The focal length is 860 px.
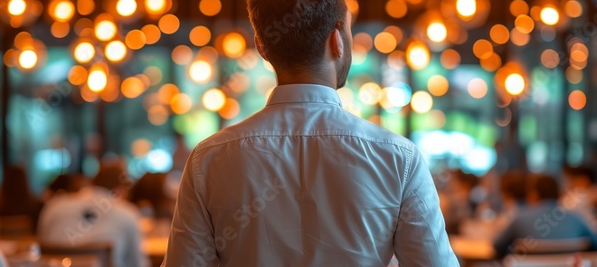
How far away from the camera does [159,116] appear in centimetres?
1668

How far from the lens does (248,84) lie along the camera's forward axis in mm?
16393

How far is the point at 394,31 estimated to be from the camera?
12.4m

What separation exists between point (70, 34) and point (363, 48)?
6.20 meters

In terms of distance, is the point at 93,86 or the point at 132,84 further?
the point at 132,84

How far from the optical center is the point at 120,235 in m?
5.83

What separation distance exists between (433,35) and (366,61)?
985 cm

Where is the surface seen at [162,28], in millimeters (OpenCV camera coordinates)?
(-2305, -1778, 14548)

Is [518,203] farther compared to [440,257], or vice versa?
[518,203]

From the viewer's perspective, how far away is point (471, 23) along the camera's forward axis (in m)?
6.32

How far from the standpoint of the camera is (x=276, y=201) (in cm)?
175

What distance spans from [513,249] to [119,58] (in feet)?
11.5

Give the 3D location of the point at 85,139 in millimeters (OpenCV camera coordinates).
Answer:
(-4002, 119, 16178)

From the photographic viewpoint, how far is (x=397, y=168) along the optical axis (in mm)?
1736

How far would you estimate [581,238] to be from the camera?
19.2ft

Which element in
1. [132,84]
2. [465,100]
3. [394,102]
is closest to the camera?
[394,102]

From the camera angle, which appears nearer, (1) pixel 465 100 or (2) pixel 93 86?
(2) pixel 93 86

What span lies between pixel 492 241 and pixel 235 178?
5.03m

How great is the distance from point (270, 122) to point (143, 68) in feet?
48.7

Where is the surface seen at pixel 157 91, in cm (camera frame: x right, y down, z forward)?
(-272, -81, 1665)

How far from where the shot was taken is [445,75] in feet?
54.4

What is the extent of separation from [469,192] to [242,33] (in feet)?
12.4

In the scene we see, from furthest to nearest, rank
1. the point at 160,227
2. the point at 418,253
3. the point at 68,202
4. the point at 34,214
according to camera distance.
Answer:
the point at 34,214, the point at 160,227, the point at 68,202, the point at 418,253
